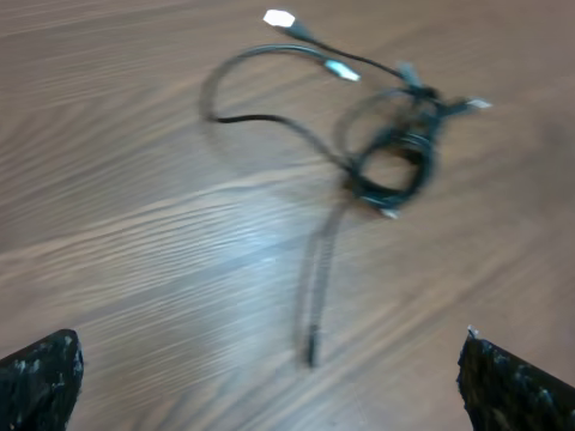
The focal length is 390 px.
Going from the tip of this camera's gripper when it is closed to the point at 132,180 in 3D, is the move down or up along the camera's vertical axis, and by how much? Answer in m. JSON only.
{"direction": "up", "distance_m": 0.066}

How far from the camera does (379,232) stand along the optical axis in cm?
39.0

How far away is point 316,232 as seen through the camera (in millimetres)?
377

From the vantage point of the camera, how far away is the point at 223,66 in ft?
1.332

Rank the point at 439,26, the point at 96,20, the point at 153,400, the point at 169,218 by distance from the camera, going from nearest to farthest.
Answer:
1. the point at 153,400
2. the point at 169,218
3. the point at 96,20
4. the point at 439,26

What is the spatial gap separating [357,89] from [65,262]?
33.9 cm

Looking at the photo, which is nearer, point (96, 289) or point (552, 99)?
point (96, 289)

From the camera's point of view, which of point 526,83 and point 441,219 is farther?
point 526,83

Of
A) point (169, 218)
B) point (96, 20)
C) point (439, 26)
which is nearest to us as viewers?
point (169, 218)

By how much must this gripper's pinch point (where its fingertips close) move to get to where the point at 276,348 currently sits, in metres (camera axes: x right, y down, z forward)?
(-0.006, 0.083, 0.245)

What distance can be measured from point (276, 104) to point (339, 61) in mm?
95

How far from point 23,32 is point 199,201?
24.3 centimetres

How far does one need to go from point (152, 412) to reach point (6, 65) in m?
0.344

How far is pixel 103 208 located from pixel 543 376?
345mm

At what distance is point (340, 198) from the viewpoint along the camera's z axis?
15.41 inches

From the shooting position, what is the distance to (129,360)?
0.314 m

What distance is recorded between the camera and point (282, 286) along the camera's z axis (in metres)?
0.356

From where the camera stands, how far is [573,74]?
50.5 cm

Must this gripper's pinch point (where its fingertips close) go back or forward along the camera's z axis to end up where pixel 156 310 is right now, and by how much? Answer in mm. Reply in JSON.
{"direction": "forward", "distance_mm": 233}

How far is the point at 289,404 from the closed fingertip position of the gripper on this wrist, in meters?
0.267

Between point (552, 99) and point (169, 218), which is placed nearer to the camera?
point (169, 218)

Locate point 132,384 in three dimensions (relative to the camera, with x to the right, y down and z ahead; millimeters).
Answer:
(-125, 137, 309)

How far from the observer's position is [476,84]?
469 millimetres

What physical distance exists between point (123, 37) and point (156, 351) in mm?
310

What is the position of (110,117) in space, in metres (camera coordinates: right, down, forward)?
(-0.169, -0.093, 0.366)

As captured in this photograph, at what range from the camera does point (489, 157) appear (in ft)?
1.452

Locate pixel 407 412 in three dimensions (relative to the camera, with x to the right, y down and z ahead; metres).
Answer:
(0.107, 0.175, 0.348)
